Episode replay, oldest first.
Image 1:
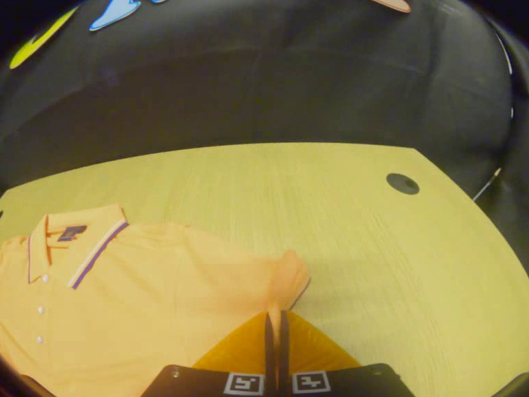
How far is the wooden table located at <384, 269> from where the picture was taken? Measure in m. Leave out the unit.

0.167

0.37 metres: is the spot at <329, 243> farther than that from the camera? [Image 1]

no

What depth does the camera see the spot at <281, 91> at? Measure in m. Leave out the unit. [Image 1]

0.311

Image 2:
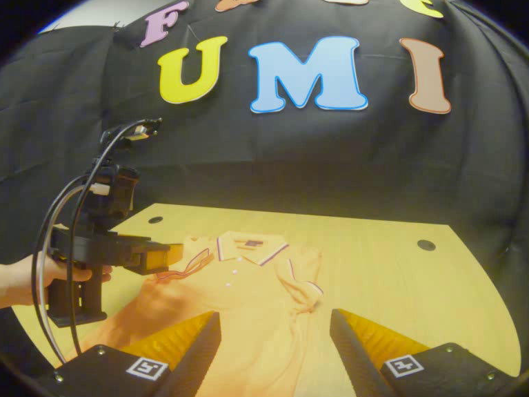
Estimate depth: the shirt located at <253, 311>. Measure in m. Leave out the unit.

0.319

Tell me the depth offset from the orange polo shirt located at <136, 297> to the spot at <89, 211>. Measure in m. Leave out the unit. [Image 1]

0.079

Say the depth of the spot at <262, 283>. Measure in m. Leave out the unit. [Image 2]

0.389

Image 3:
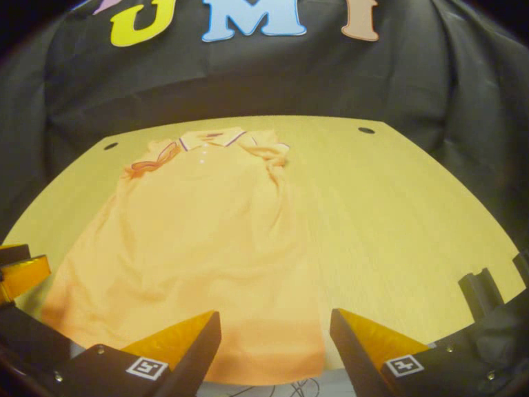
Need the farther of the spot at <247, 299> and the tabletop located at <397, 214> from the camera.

tabletop located at <397, 214>

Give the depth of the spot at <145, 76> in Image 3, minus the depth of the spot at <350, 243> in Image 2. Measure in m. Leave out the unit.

0.092

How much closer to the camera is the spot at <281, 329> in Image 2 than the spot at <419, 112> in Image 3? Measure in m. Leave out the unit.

0.339

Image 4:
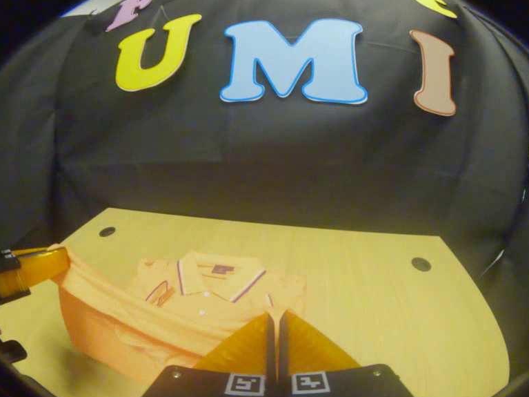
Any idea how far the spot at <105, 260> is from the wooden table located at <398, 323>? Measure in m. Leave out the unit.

0.640

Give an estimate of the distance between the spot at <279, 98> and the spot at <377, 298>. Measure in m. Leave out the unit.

0.516

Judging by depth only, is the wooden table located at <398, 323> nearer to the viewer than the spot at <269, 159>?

yes

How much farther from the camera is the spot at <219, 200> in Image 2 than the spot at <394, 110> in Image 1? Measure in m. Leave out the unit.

0.432

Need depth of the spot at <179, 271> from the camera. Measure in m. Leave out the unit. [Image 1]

0.167

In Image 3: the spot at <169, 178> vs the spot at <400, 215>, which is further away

spot at <169, 178>

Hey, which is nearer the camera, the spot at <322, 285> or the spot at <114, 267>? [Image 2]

spot at <322, 285>

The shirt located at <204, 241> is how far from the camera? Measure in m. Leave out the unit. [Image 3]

0.267

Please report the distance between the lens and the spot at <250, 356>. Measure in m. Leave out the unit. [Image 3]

0.148

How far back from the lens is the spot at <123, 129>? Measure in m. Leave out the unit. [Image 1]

0.315

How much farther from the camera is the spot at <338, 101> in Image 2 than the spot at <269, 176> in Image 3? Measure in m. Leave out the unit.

0.154

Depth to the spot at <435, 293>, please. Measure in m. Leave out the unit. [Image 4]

0.305

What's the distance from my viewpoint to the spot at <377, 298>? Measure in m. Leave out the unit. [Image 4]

0.324

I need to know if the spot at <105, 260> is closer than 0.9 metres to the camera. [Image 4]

yes

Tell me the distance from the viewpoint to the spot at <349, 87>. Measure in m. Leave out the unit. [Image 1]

0.308

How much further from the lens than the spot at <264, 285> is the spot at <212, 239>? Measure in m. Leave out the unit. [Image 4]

0.153

